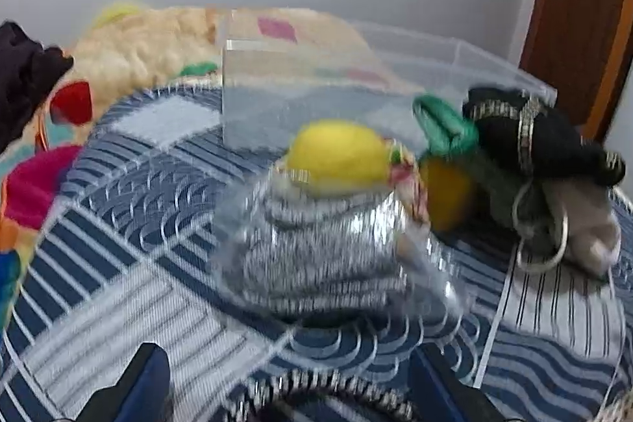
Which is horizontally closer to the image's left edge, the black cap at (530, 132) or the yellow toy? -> The yellow toy.
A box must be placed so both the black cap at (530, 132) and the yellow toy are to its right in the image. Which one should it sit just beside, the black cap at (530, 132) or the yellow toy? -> The yellow toy.
